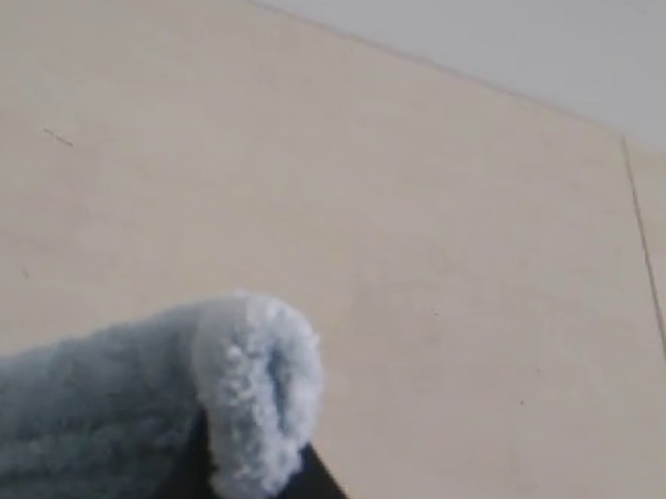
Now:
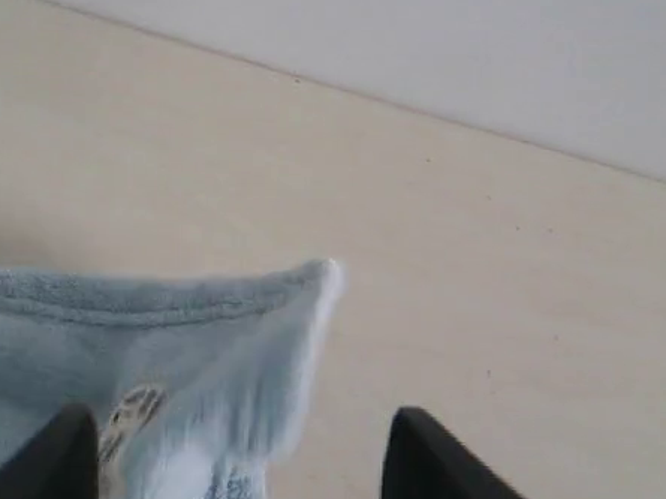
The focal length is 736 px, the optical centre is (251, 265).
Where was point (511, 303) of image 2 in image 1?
[391, 135]
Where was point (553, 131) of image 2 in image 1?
[426, 49]
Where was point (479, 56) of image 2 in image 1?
out of view
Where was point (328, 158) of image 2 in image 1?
[283, 49]
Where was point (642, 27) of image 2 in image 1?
out of view
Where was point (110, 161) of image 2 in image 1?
[148, 32]
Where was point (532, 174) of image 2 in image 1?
[413, 76]
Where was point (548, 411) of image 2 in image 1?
[407, 188]
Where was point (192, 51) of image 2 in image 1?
out of view
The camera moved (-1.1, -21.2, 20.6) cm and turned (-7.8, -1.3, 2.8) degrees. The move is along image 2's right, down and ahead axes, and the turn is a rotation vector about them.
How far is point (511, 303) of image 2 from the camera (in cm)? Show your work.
Same point in image 1: (391, 135)
Lens distortion: small
Without the rotation = (391, 135) rotated by (7.8, 1.3, -2.8) degrees = (404, 20)
Parallax in y = 20 - 303 = -283 px
Pixels from centre = 20 - 265 = -245 px
Depth = (focal length * move down - pixels from centre * move ahead) / parallax = (736 * (-21.2) - (-245) * 20.6) / (-283) = (-15603.2 - (-5047)) / (-283) = -10556.2 / (-283) = 37.3 cm
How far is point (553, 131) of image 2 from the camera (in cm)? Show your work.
Same point in image 1: (426, 49)
Lens distortion: small
Without the rotation = (426, 49) rotated by (7.8, 1.3, -2.8) degrees = (440, -76)
Parallax in y = -76 - 131 = -207 px
Pixels from centre = -76 - 265 = -341 px
Depth = (focal length * move down - pixels from centre * move ahead) / parallax = (736 * (-21.2) - (-341) * 20.6) / (-207) = (-15603.2 - (-7024.6)) / (-207) = -8578.6 / (-207) = 41.4 cm
